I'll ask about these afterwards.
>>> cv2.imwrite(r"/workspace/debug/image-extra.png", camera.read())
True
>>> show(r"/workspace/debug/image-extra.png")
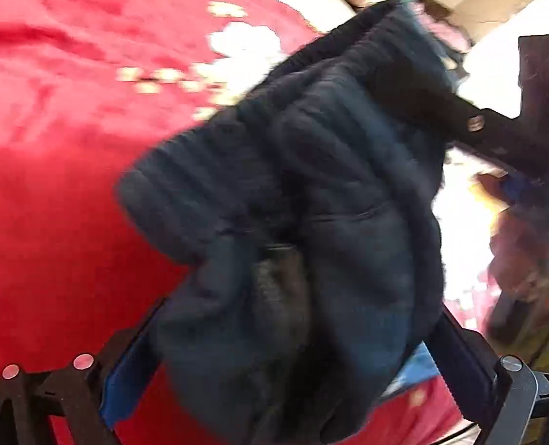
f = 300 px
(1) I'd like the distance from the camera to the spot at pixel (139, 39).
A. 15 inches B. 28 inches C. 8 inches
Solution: C
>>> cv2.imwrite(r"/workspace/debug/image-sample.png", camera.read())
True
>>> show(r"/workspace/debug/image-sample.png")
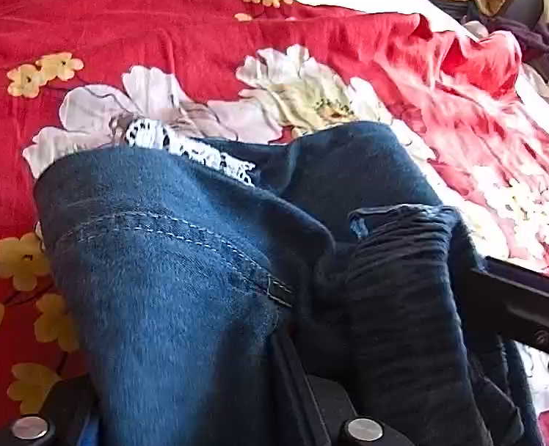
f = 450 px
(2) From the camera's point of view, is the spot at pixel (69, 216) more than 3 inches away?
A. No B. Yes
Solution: B
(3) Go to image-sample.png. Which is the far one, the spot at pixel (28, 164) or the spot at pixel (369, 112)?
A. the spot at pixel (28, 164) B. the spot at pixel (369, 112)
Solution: B
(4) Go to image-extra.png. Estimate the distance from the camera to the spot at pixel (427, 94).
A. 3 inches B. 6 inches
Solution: A
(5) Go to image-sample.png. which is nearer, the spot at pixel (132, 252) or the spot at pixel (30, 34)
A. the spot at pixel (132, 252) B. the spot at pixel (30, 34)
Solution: A
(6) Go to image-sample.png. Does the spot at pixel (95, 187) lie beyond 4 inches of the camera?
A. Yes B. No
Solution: A
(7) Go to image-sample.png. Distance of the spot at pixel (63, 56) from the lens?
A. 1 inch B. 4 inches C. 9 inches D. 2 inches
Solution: C
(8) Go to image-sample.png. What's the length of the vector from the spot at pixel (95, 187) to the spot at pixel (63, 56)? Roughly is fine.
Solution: 6 inches
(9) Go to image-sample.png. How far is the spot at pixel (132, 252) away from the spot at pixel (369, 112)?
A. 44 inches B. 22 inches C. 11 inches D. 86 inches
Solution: C
